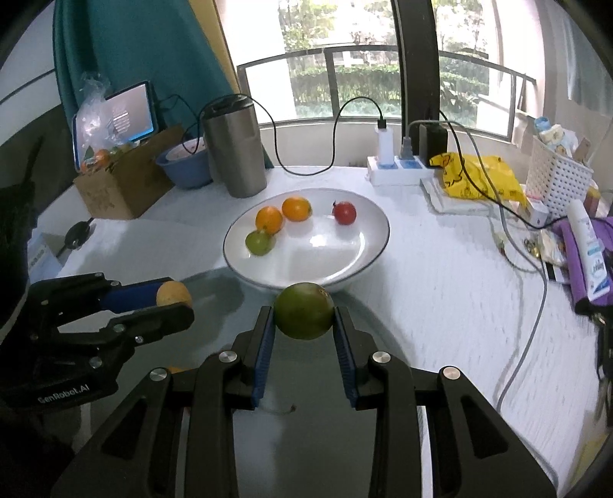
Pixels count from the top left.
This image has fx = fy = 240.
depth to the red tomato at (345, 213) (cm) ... 26.8
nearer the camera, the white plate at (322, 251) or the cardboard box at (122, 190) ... white plate
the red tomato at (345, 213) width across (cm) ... 2.8
